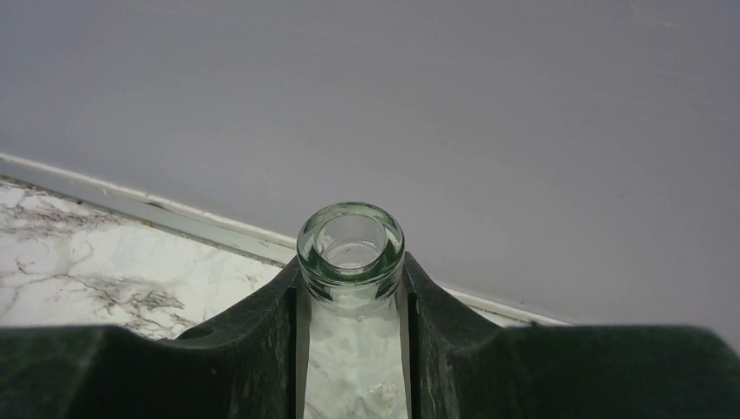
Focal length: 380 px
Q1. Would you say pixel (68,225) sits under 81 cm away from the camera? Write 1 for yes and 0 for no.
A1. 1

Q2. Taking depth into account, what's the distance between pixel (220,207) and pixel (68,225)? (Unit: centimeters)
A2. Around 16.3 cm.

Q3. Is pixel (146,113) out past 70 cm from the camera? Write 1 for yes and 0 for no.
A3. 0

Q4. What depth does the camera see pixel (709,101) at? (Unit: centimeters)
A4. Around 20.6 cm.

